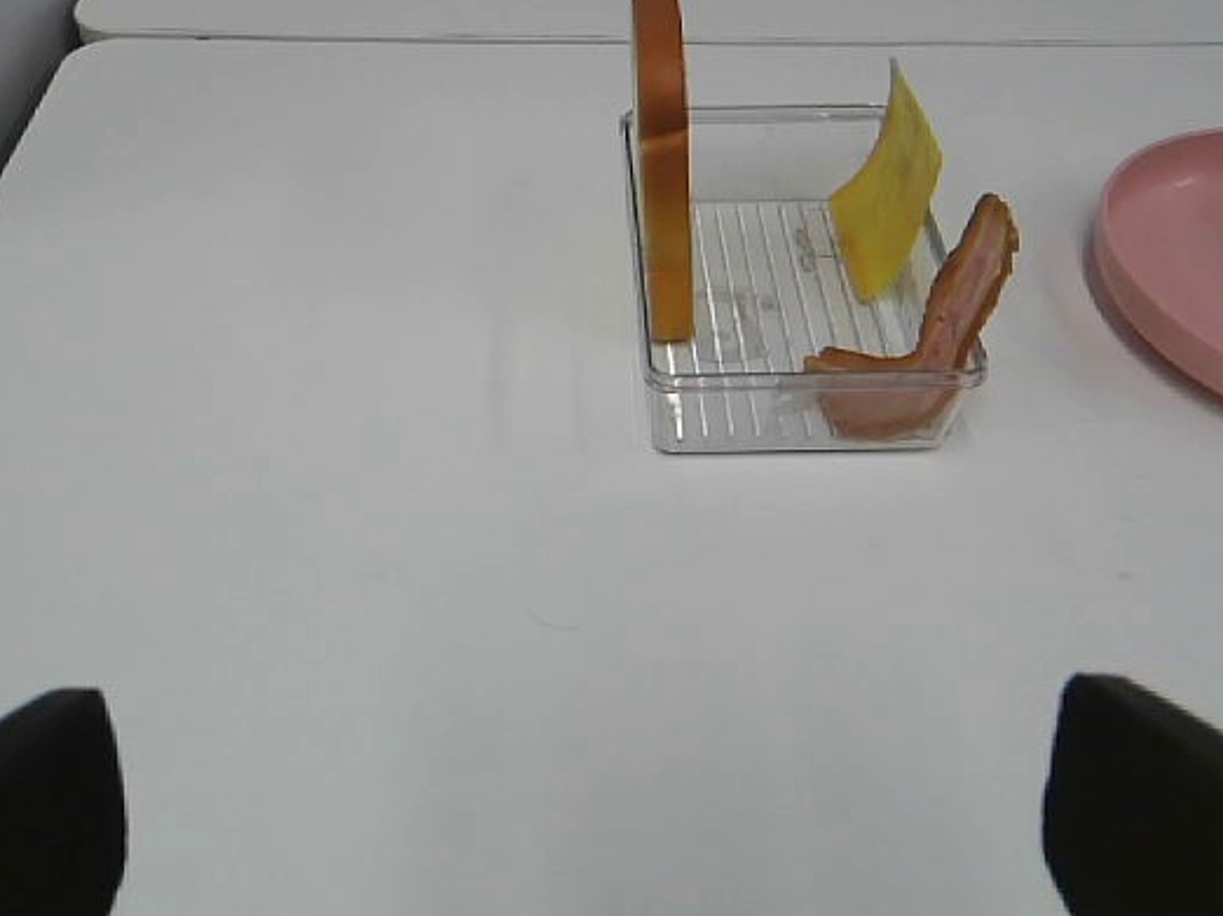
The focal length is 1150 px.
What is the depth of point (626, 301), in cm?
54.2
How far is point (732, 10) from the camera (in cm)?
72.3
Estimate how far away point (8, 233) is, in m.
0.56
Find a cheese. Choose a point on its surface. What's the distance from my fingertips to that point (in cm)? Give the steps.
Where the fingertips would meet: pixel (582, 763), depth ≈ 12.1 cm
Cheese: pixel (893, 183), depth ≈ 53.3 cm
Ahead = object depth - fingertip depth = 53.3 - 12.1 = 41.2 cm
Right of the fingertips ≈ 14.3 cm
Down from the fingertips ≈ -15.8 cm
Distance = √(ahead² + right² + down²) = √(41.2² + 14.3² + (-15.8)²) = 46.4 cm
